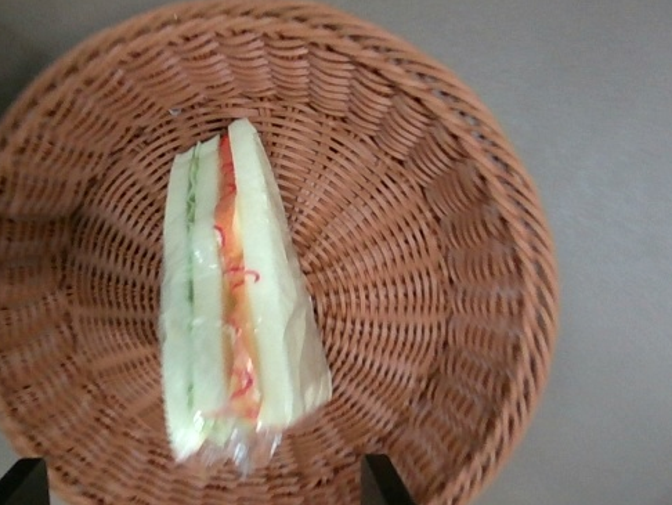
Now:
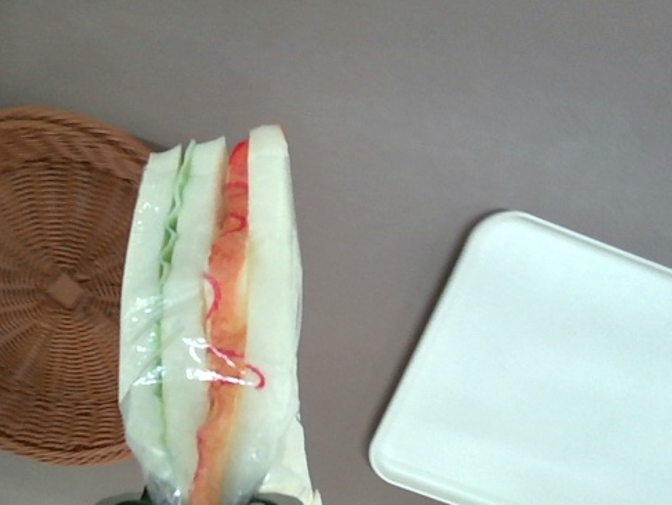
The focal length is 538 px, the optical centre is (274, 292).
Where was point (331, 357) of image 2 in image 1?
[596, 474]
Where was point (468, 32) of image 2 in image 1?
out of view
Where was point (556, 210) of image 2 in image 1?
out of view
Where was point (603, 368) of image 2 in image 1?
out of view
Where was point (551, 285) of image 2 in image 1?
out of view
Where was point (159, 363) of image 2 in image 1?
moved
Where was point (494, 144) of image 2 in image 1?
out of view
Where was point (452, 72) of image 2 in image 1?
out of view
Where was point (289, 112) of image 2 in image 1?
out of view
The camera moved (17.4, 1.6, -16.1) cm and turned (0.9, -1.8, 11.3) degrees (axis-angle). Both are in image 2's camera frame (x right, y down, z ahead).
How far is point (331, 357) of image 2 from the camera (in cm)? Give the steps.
Same point in image 1: (596, 474)
Lens distortion: small
Corrected for the turn = (596, 474) rotated by (-0.9, 1.8, -11.3) degrees = (652, 417)
Parallax in x = 652 − 331 = 321 px
Pixels from centre = 652 − 274 = 378 px
Depth = (focal length × move right − pixels from centre × move ahead) / parallax = (538 × 17.4 − 378 × (-16.1)) / 321 = (9361.2 − (-6085.8)) / 321 = 15447 / 321 = 48.1 cm
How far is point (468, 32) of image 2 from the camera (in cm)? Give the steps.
Same point in image 1: out of view, so can't triangulate
Depth ≈ 39.4 cm
